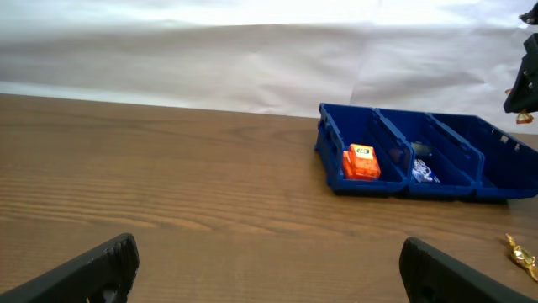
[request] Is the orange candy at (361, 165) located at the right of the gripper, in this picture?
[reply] yes
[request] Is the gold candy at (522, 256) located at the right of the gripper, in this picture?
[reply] yes
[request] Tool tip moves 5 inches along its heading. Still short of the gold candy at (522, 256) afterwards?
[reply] yes
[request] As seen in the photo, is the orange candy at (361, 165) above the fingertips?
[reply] Yes.
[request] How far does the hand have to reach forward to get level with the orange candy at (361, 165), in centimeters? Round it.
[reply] The forward distance from the fingertips along the tool axis to the orange candy at (361, 165) is 28 centimeters.
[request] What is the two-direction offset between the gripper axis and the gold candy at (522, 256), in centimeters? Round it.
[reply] To center the gold candy at (522, 256) on the tool axis, the gripper moves 29 centimeters right and 17 centimeters down.
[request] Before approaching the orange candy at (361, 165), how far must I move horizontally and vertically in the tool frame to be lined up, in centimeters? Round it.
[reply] To center the orange candy at (361, 165) on the tool axis, the gripper moves 12 centimeters right and 12 centimeters down.
